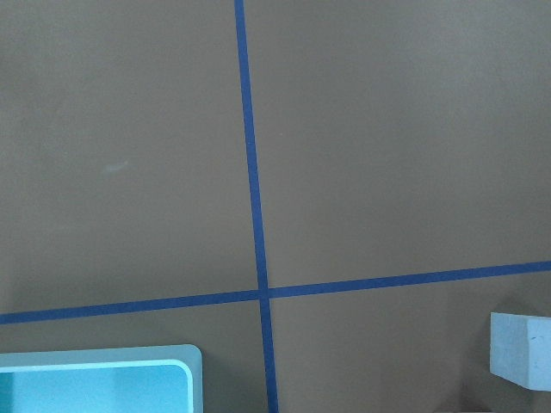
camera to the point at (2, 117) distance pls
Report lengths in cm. Approximately 42.2 cm.
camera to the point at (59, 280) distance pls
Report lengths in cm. Approximately 40.3 cm.
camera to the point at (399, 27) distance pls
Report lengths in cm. Approximately 44.4 cm.
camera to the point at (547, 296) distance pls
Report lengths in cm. Approximately 41.3 cm.
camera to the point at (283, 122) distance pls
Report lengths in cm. Approximately 42.8 cm.
